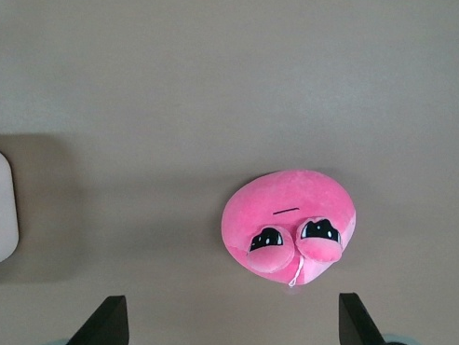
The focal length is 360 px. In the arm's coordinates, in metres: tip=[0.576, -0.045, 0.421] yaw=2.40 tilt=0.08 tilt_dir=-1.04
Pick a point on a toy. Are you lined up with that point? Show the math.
Toy: pixel (288, 219)
Going straight down, the gripper lands at: (264, 192)
Error right in the picture ≈ 0.031 m
Error up in the picture ≈ -0.030 m
Picture right, in the arm's axes = (cos(yaw), sin(yaw)) = (cos(2.40), sin(2.40)) = (-0.737, 0.675)
Picture up, in the arm's axes = (-sin(yaw), cos(yaw)) = (-0.675, -0.737)
Move = error right * picture right + error up * picture up = 0.031 * (-0.737, 0.675) + (-0.030) * (-0.675, -0.737) = (-0.003, 0.043) m
New position = tip + move = (0.576, -0.045) + (-0.003, 0.043) = (0.573, -0.002) m
Distance to move = sqrt((-0.003)^2 + 0.043^2) = 0.043 m
Lined up (within 0.02 m)? 0.043 >= 0.02, so no
